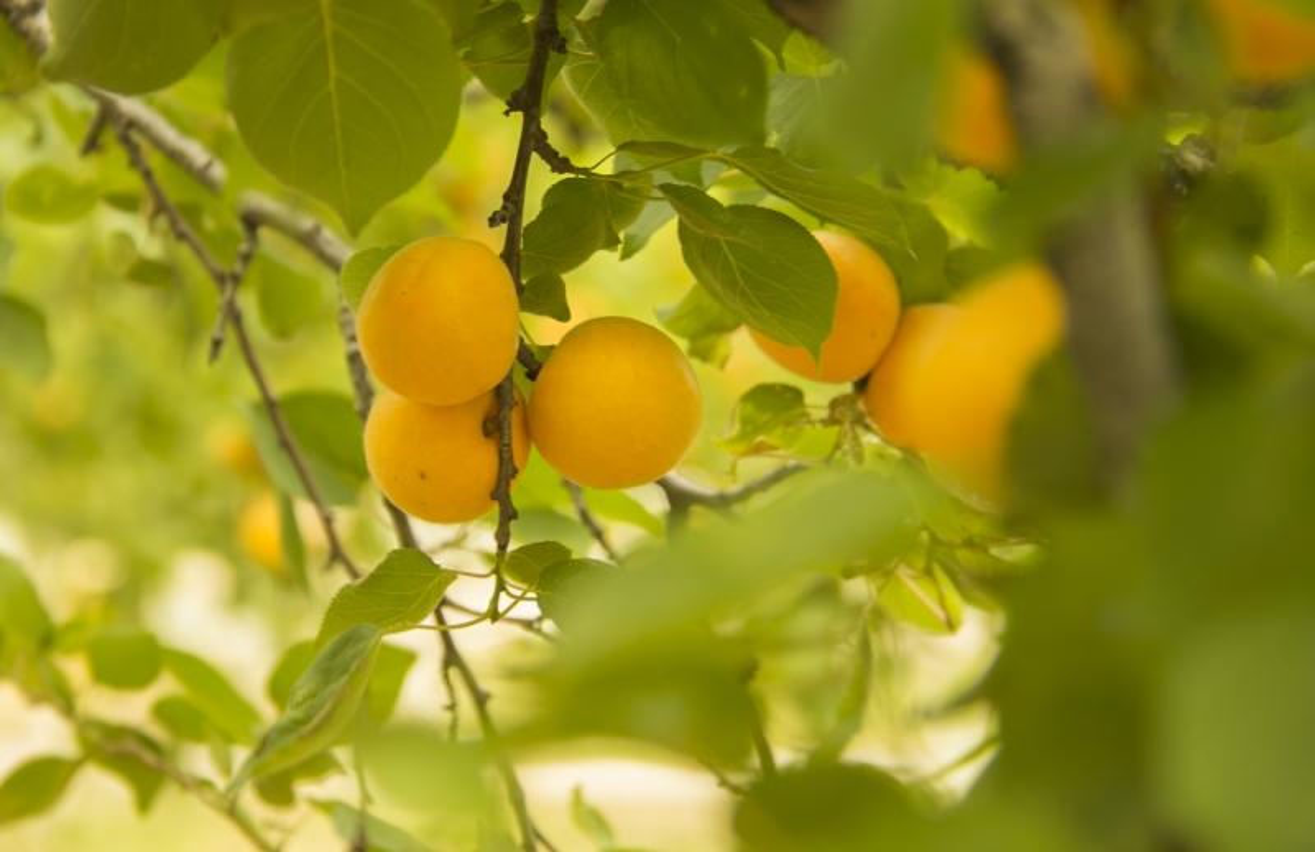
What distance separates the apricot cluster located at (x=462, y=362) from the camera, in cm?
~58.2cm
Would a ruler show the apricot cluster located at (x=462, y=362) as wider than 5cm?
yes
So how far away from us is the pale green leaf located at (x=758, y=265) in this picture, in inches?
~24.2in
